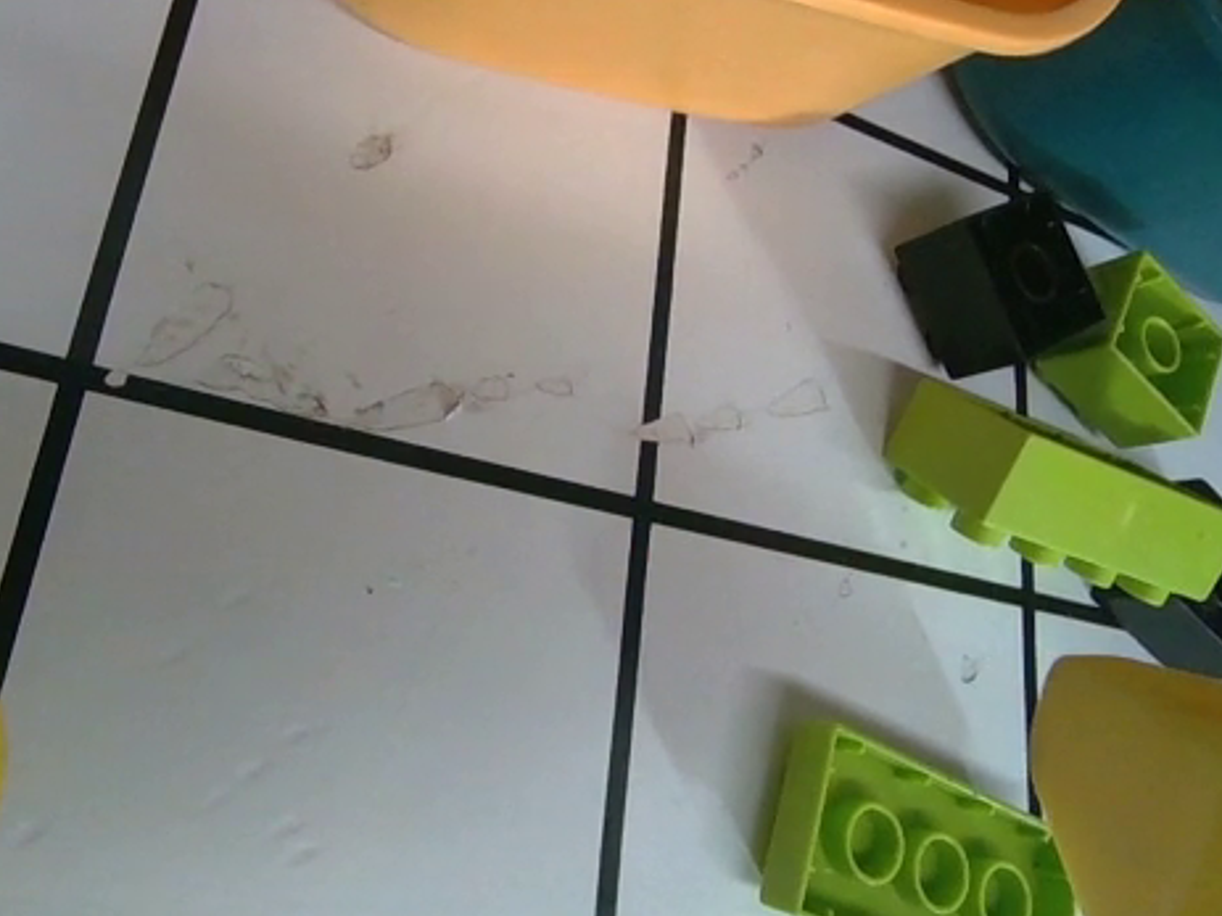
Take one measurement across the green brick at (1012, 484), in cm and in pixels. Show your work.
Physical size ≈ 7.0 cm
Endpoints: (890, 433), (1221, 572)
Size in the image = √((1221 - 890)² + (572 - 433)²) = 359 px
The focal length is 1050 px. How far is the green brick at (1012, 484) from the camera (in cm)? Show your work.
Distance = focal length · physical size / size in the image = 1050 · 7.0 / 359 = 20.5 cm
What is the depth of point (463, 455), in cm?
17.8
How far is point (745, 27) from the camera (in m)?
0.17
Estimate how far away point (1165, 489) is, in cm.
20.0
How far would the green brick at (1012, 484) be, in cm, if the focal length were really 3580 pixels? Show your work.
Distance = focal length · physical size / size in the image = 3580 · 7.0 / 359 = 69.8 cm
